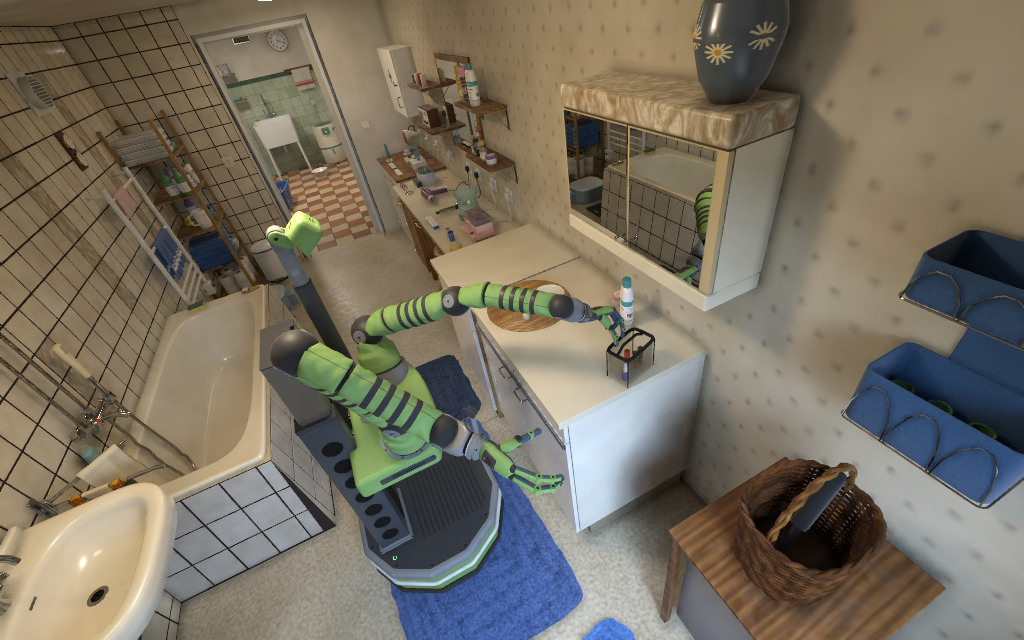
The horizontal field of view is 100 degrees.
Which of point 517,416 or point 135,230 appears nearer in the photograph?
point 517,416

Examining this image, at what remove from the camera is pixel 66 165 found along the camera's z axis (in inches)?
100.19

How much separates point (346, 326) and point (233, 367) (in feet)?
2.738

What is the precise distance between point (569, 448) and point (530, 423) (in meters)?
0.386

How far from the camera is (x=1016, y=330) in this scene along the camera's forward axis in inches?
25.43

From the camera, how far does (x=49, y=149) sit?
244.5 cm

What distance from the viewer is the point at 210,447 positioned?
2497 millimetres

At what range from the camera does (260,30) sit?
354.5 cm

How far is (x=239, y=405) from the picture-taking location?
9.000ft

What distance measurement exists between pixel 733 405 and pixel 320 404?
1.391 metres

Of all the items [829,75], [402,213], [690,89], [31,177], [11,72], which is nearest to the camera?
[829,75]

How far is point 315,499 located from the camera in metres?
2.094

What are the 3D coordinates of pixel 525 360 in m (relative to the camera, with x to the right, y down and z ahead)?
(0.052, 0.155, 1.648)

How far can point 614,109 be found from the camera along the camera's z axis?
1206 millimetres

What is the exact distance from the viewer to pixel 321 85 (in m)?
4.004

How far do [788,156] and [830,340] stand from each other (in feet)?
1.553

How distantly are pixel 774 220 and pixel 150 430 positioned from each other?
2.785 metres

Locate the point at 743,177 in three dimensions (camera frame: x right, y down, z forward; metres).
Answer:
(0.529, -0.325, 0.985)

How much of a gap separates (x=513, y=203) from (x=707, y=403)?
5.465ft

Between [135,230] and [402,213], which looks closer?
[135,230]

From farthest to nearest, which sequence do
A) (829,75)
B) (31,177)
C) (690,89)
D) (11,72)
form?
1. (11,72)
2. (31,177)
3. (690,89)
4. (829,75)

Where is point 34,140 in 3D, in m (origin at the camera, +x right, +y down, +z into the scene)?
(-2.599, -0.977, 2.346)

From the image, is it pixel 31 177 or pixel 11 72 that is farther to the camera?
pixel 11 72
